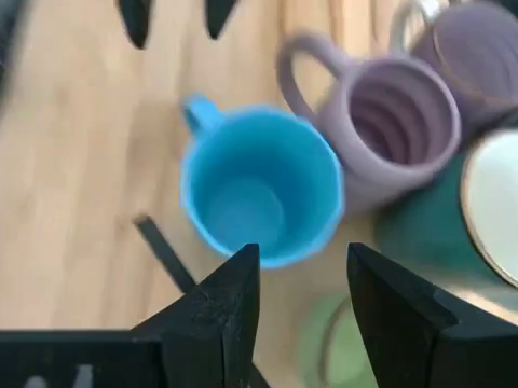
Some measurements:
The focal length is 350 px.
how far sideways is the green mug seen at (506,215) from the tool tip
Tell me briefly.
=> Roughly 11.3 centimeters right for the green mug seen at (506,215).
teleop check: sideways distance from claw to the blue mug seen at (269,211)? Tell me briefly.
=> For the blue mug seen at (269,211): 1.5 centimeters left.
For a straight-on approach to the purple mug seen at (393,87), what lateral and vertical repositioning does the gripper need first? Tell me briefly.
=> Roughly 7.3 centimeters right and 4.1 centimeters up.
From where this photo was taken, how far away is the purple mug seen at (393,87)? Tell me briefly.
=> Around 24.5 centimeters.
Would the gripper still be short of the green mug seen at (506,215) after advancing 3 centimeters in the direction it points? (Y/N)
=> Y
